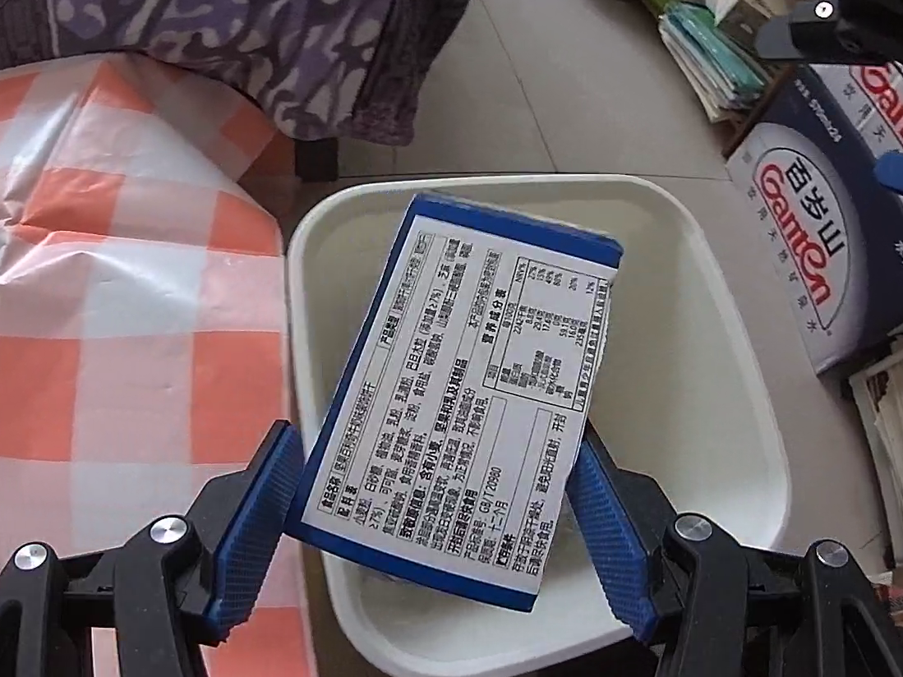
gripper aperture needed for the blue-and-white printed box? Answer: About 2.2 inches
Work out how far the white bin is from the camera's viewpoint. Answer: About 9.6 inches
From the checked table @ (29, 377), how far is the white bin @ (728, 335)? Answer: About 13.9 inches
